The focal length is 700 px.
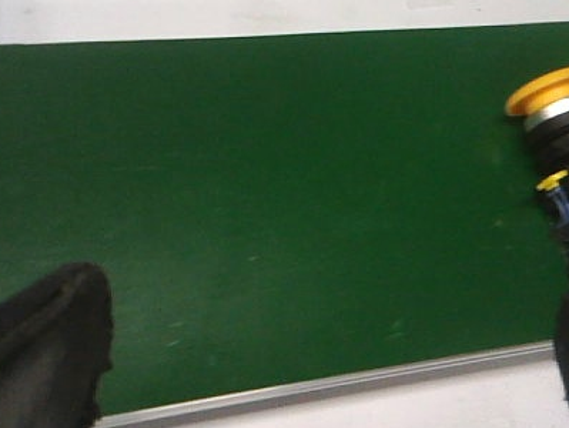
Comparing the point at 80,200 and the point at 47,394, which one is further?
the point at 80,200

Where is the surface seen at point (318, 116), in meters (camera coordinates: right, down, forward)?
(0.015, -0.042, 0.299)

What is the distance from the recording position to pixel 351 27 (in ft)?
1.30

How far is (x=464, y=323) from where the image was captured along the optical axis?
0.895 ft

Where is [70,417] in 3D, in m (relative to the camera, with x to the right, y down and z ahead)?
(-0.029, 0.028, 0.104)

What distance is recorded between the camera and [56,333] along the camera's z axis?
0.10 meters

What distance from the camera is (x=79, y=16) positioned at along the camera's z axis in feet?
1.24

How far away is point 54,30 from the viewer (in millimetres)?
374

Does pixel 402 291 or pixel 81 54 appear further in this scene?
pixel 81 54

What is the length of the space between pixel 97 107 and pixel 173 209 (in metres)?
0.05

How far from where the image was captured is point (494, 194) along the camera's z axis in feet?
0.97

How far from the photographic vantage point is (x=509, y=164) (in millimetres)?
301

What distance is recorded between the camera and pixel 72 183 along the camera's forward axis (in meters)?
0.28

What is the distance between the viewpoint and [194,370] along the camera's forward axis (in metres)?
0.26

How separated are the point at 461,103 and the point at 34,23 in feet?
0.74

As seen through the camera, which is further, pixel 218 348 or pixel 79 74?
pixel 79 74

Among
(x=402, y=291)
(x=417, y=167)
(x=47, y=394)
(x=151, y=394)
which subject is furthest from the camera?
(x=417, y=167)

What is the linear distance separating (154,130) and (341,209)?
0.271 feet

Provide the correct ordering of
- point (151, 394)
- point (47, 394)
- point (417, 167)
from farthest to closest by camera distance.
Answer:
1. point (417, 167)
2. point (151, 394)
3. point (47, 394)

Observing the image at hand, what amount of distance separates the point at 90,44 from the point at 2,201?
7.5cm

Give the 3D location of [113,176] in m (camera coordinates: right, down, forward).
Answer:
(-0.067, -0.015, 0.281)

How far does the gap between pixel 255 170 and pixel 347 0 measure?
0.16 meters

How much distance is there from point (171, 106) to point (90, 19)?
0.389ft
